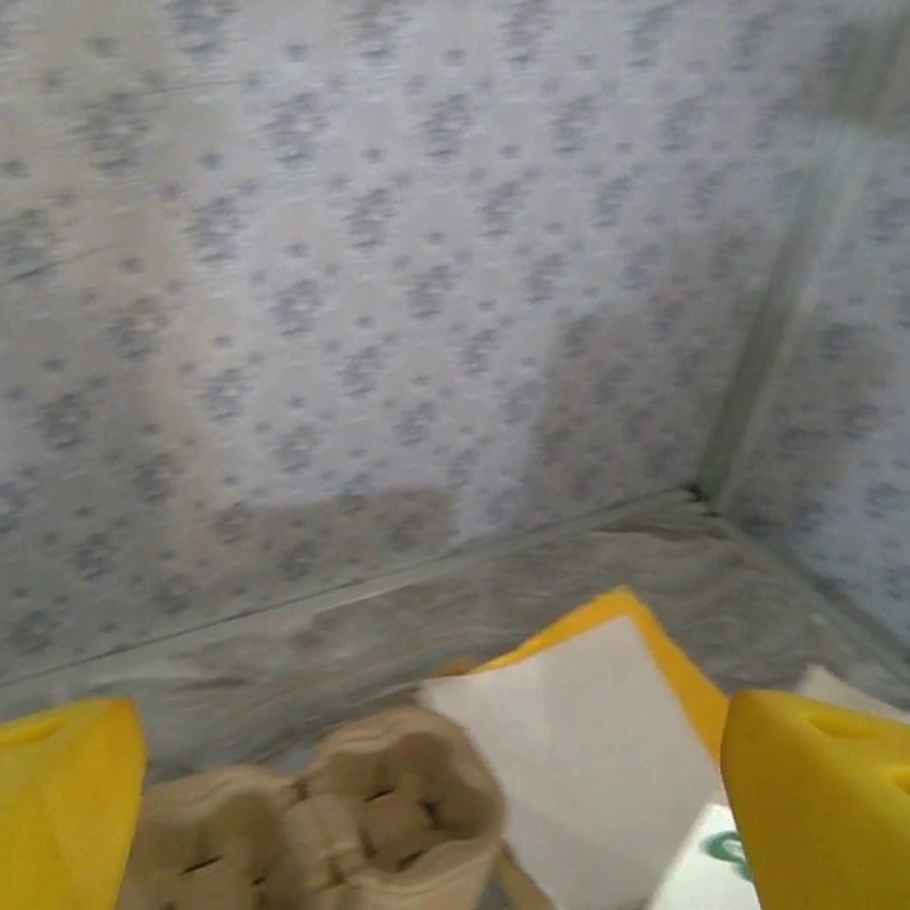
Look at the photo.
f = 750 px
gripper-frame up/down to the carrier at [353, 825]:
28.3 cm down
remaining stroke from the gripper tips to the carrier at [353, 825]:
20.7 cm
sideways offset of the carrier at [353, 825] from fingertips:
3.9 cm left
